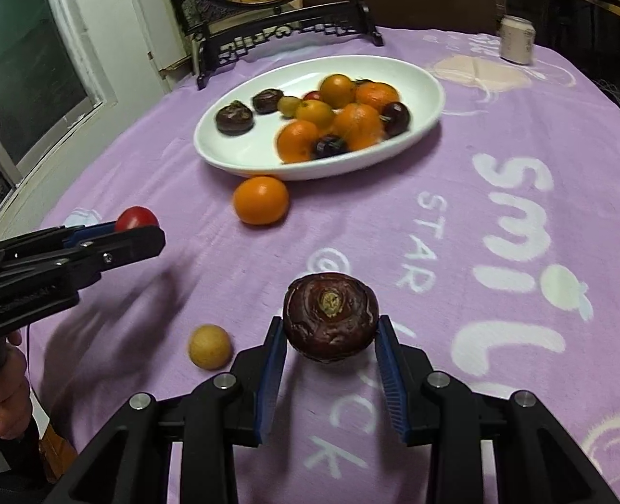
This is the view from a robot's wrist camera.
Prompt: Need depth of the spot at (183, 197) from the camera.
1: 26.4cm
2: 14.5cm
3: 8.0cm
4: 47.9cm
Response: 1: 26.4cm

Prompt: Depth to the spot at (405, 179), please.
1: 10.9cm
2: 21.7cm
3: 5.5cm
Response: 2: 21.7cm

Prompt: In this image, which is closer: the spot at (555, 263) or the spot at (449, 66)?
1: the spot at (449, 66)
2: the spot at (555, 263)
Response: 2: the spot at (555, 263)

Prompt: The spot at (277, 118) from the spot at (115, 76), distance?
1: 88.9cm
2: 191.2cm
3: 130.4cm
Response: 3: 130.4cm

